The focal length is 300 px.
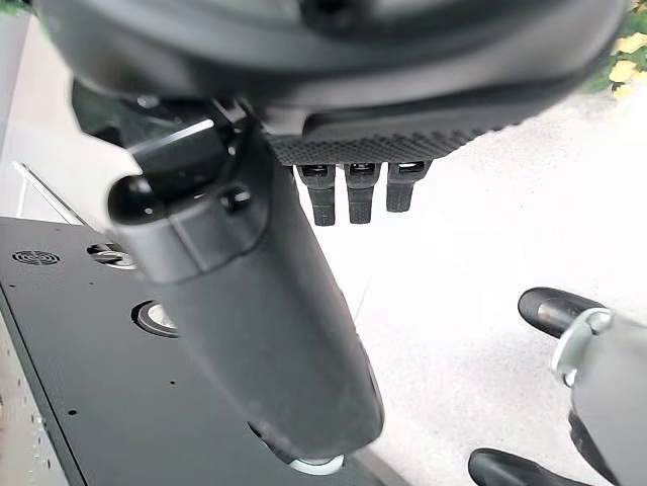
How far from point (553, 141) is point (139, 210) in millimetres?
532

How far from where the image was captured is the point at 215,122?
0.05 meters

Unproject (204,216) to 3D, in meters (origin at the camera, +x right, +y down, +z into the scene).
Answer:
(-0.019, -0.006, 0.050)

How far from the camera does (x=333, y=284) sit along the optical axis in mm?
69

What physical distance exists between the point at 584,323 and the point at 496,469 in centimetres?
33.8

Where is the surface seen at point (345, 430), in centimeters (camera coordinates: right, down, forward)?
(0.5, 4.2, 7.0)

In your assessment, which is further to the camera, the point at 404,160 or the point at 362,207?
the point at 362,207

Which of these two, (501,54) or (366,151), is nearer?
(501,54)

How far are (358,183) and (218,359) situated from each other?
118 millimetres

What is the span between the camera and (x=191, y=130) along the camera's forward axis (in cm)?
5.0

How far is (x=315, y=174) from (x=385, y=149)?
5.3cm

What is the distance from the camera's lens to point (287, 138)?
7.0cm

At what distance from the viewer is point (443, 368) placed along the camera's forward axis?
490mm

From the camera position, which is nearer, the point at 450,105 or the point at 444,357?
the point at 450,105

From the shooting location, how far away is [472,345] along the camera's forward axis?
18.57 inches

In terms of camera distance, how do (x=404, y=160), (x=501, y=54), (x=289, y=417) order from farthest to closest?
(x=404, y=160) → (x=289, y=417) → (x=501, y=54)

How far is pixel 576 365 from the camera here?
223mm

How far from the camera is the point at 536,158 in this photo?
17.07 inches

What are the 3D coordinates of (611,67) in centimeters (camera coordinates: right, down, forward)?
(34.7, -21.8, 35.7)

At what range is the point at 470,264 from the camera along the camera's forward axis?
0.47 meters

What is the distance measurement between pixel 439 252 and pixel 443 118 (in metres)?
0.47

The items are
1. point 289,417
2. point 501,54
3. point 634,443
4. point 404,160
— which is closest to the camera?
point 501,54

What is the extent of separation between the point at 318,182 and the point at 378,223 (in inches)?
16.57
